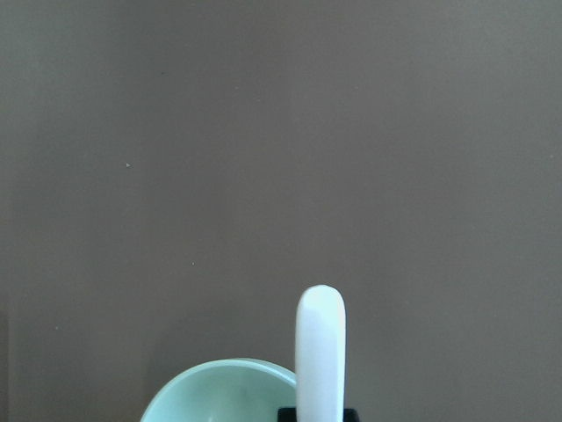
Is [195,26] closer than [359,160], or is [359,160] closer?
[359,160]

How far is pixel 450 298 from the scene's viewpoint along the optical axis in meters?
0.258

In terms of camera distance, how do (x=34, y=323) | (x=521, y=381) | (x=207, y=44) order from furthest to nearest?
(x=34, y=323) → (x=207, y=44) → (x=521, y=381)

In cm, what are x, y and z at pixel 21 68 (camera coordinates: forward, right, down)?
(35.9, -23.1, -12.6)

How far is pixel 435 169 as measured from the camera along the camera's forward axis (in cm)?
26.6

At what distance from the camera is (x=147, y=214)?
316mm

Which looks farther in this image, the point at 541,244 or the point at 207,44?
the point at 207,44

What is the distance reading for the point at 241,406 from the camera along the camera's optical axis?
272 mm

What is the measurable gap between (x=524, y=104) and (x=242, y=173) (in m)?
0.191

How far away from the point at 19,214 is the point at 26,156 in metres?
0.051

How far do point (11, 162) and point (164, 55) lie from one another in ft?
0.547

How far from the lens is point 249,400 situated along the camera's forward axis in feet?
0.885

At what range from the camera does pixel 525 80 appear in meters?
0.257

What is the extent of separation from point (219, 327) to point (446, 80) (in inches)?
9.10

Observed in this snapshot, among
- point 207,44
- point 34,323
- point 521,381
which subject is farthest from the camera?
point 34,323

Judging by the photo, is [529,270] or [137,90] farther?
[137,90]

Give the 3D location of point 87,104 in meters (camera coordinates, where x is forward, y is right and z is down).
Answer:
(0.338, -0.162, -0.088)

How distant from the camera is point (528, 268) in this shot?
0.814 ft

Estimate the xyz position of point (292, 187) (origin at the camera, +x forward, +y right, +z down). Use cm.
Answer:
(28.9, 0.8, -1.6)

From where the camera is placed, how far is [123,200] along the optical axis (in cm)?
32.2

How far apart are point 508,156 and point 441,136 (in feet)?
0.140

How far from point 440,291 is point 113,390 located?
252mm

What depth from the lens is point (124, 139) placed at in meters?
0.327
